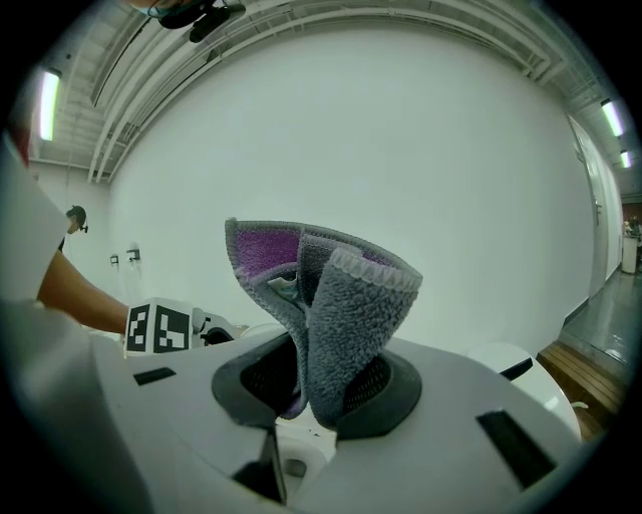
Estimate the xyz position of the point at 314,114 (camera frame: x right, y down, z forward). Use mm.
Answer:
(-30, -606, 525)

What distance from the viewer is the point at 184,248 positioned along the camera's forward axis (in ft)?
2.306

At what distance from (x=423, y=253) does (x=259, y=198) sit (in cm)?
68.1

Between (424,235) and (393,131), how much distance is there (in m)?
0.432

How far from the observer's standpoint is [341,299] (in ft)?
0.196

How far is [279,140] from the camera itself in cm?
56.1

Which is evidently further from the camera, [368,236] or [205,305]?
[205,305]

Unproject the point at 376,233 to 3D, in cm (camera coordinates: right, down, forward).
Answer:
(19.6, -7.0, 51.4)

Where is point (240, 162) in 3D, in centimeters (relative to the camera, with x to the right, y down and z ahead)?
(-38.3, -43.1, 60.2)

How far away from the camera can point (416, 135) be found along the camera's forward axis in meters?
0.455

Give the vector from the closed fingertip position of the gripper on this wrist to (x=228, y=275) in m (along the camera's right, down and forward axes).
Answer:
(-0.431, 0.052, 0.537)

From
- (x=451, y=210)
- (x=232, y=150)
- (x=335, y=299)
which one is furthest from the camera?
(x=232, y=150)

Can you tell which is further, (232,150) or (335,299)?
(232,150)

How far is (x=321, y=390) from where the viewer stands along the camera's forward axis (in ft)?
0.224

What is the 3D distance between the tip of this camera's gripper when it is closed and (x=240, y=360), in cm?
5.8

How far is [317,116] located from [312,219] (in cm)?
46.6

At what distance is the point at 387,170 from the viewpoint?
491mm

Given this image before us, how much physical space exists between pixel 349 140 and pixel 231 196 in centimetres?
57.0

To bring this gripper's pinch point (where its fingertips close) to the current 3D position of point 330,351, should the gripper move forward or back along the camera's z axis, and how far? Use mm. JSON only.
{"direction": "back", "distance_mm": 42}

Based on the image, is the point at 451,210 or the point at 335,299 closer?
the point at 335,299

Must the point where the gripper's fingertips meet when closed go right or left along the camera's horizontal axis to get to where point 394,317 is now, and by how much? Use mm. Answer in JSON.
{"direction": "right", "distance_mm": 38}

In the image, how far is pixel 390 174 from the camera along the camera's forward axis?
1.606 feet

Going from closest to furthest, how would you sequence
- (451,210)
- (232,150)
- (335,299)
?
(335,299) < (451,210) < (232,150)

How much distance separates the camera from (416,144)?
1.505 feet

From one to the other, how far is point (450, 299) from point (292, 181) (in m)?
0.781

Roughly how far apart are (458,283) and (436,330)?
0.208m

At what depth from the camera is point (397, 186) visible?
19.22 inches
